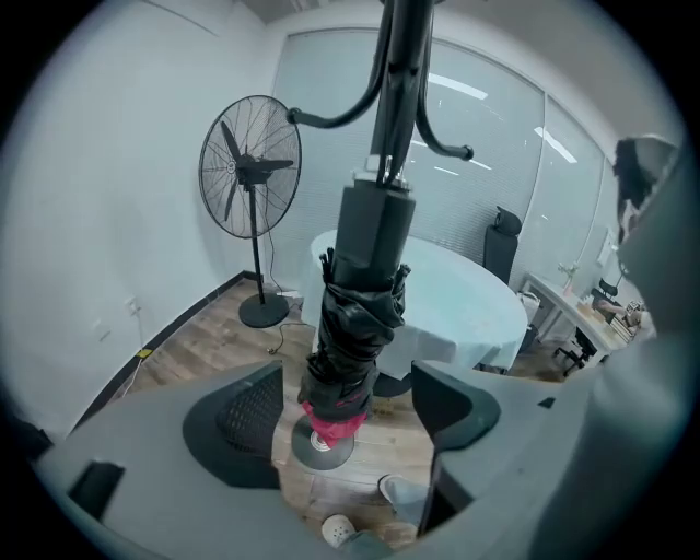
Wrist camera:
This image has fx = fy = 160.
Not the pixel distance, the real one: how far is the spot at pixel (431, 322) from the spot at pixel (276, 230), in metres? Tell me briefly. 1.475 m
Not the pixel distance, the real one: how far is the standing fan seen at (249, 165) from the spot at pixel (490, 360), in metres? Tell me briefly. Estimated: 1.268 m.
